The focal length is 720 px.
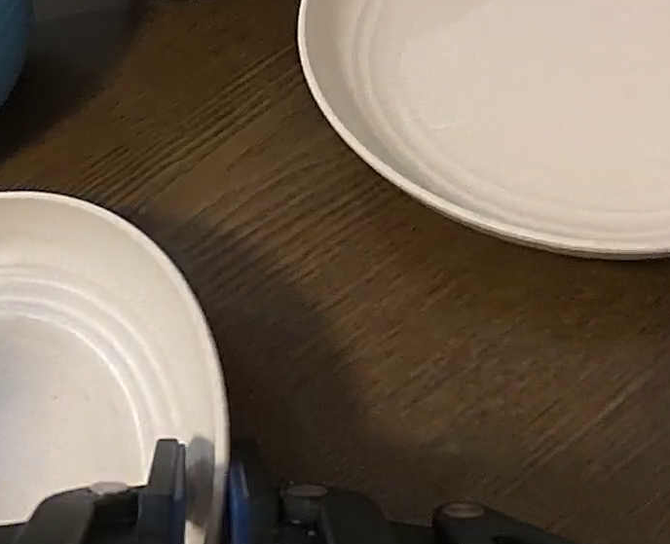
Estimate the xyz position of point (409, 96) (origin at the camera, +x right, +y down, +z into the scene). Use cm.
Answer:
(2.6, -5.9, 24.1)

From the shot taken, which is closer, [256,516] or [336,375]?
[256,516]

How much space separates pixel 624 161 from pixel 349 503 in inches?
6.27

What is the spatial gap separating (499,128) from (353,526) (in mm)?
167

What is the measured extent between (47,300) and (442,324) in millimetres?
110

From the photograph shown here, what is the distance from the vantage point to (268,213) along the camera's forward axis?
23.6 cm

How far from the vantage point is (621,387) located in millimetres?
183

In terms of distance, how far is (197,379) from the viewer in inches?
5.85

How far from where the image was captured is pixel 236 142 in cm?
25.5

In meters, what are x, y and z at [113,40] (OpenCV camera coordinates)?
(-0.097, -0.106, 0.305)

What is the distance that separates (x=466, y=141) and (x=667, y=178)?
66 mm

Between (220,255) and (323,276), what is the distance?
0.036 m

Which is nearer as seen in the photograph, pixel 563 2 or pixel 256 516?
pixel 256 516

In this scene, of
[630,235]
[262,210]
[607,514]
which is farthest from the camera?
[262,210]

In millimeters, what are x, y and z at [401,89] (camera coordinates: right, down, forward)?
(24, -62, 242)

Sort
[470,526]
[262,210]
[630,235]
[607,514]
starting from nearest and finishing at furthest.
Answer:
[470,526] → [607,514] → [630,235] → [262,210]

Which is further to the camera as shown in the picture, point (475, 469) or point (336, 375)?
point (336, 375)

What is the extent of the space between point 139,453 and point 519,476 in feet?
0.314

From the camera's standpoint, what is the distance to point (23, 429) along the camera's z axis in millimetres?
175

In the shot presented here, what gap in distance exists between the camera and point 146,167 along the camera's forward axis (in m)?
0.260

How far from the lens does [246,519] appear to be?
9.9cm

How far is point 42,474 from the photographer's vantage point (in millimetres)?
167

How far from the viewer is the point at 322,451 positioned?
0.634ft
